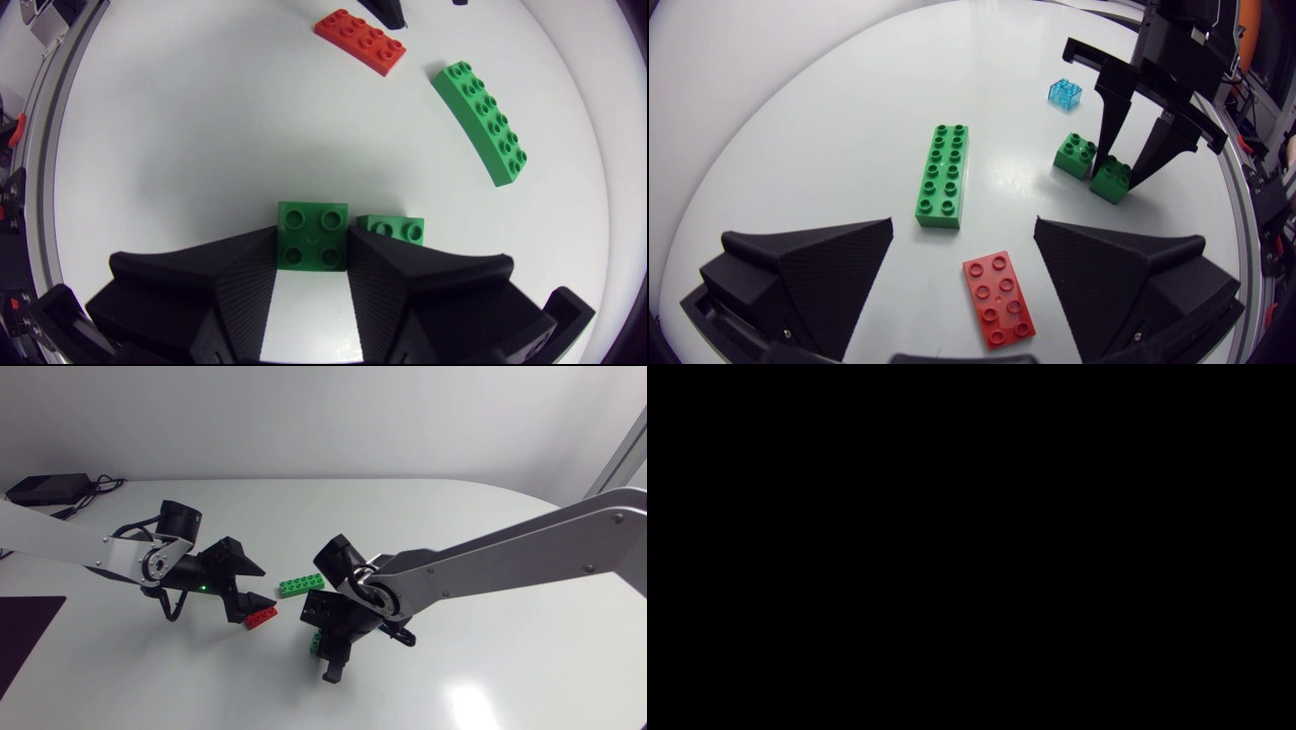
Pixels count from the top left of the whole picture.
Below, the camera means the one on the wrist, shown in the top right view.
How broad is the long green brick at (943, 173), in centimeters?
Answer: It's about 3.1 centimeters across.
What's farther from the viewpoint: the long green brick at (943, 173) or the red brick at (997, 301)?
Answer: The long green brick sits farther back.
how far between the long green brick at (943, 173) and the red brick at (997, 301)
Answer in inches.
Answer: 4.1 inches
